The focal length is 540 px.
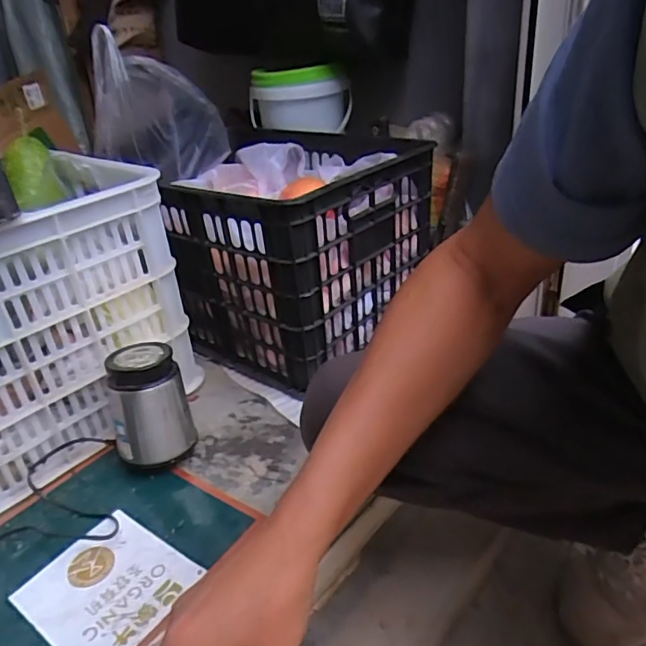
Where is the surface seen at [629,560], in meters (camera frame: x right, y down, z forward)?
(0.311, 0.242, 0.548)

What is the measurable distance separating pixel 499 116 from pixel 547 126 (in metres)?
0.551

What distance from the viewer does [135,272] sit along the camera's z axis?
69.1cm

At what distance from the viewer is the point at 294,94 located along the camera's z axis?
1001mm

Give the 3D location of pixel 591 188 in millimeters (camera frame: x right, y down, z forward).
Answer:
(137, -69, 275)

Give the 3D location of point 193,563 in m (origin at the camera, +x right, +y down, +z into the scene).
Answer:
(-0.131, 0.244, 0.547)

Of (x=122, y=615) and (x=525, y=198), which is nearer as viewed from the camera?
(x=525, y=198)

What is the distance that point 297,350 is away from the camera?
0.728 meters

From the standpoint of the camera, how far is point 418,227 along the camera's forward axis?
0.848 metres

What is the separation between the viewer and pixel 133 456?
633 millimetres

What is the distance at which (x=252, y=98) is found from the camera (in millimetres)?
1052

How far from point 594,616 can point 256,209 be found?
577 millimetres

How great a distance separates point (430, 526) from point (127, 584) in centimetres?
31.4

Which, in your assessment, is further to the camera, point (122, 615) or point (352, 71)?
point (352, 71)

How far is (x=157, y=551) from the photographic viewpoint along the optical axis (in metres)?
0.566

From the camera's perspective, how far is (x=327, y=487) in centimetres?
33.0

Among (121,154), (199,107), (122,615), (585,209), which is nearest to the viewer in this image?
(585,209)

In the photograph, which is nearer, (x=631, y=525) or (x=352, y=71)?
(x=631, y=525)

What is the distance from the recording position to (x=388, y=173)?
0.743m

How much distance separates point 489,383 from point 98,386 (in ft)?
1.639

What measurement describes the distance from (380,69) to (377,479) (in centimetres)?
81.1

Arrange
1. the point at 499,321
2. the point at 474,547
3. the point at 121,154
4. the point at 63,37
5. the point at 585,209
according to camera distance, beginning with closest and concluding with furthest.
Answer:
1. the point at 585,209
2. the point at 499,321
3. the point at 474,547
4. the point at 121,154
5. the point at 63,37

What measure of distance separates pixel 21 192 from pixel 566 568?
2.900ft
